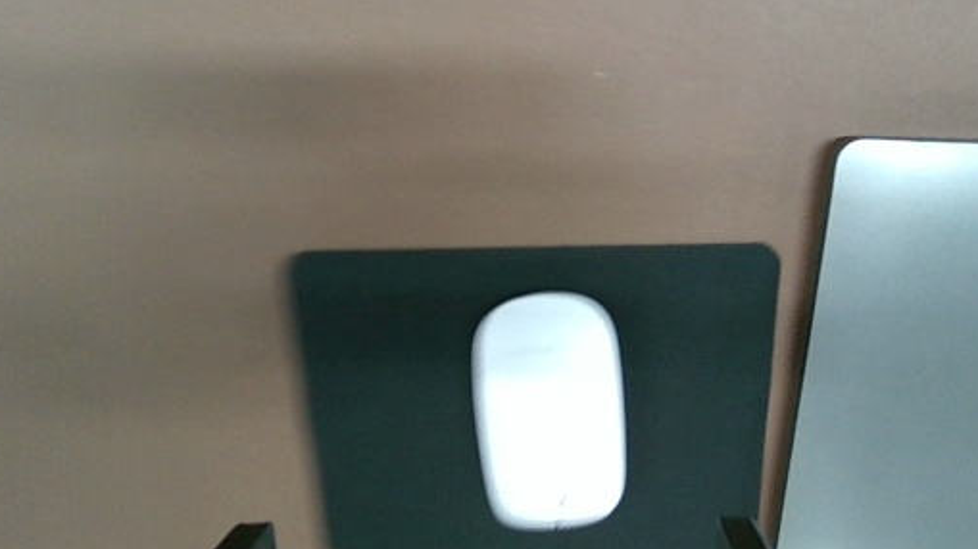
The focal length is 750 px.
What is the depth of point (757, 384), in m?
0.327
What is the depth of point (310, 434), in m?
0.333
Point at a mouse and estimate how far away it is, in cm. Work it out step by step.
Position in the image: (546, 405)
Edge pixels: (475, 416), (623, 406)
Size in the image = √((623 - 475)² + (416 - 406)²) = 148 px
True size ≈ 6.3 cm
Depth = focal length · true size / size in the image = 750 · 6.3 / 148 = 31.9 cm
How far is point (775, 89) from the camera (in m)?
0.284
